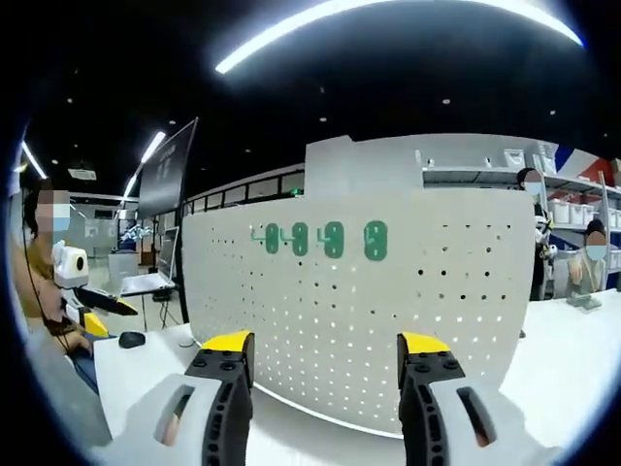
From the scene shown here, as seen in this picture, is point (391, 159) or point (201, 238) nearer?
point (201, 238)

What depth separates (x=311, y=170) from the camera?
9.884ft

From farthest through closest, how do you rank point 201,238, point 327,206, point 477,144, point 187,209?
point 187,209 → point 477,144 → point 201,238 → point 327,206

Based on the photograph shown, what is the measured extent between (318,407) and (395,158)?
287.8 cm

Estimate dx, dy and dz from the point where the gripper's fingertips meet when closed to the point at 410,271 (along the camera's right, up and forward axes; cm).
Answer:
(8.5, 2.0, 7.9)

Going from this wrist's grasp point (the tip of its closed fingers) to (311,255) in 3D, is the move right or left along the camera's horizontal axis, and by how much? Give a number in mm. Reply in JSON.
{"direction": "left", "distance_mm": 25}

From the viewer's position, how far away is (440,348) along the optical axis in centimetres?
7.7

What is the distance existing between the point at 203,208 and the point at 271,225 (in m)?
5.986

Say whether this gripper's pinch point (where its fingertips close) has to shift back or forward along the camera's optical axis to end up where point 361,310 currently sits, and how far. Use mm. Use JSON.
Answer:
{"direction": "forward", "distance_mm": 107}

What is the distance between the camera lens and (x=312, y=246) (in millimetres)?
267

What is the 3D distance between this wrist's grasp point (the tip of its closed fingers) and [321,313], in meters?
0.141

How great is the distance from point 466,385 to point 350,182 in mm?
2880

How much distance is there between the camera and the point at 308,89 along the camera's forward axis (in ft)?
6.278

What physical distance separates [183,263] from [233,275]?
259mm

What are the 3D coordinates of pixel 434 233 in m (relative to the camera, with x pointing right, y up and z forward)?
(0.118, 0.005, 0.195)

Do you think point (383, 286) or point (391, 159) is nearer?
point (383, 286)

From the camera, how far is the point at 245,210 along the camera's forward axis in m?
0.333

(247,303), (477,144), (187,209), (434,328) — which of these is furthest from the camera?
(187,209)

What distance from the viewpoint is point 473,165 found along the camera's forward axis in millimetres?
2019

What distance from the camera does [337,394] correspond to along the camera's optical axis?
0.816 ft

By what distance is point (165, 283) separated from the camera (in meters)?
0.674

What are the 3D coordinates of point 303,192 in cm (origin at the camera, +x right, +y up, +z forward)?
(-35.8, 86.1, 377.9)

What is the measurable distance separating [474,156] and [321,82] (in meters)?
2.135

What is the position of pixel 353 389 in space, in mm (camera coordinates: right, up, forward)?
(45, -219, 236)

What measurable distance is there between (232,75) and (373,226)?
7.976 ft

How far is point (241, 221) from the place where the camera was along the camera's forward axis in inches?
13.37

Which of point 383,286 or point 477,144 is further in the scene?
point 477,144
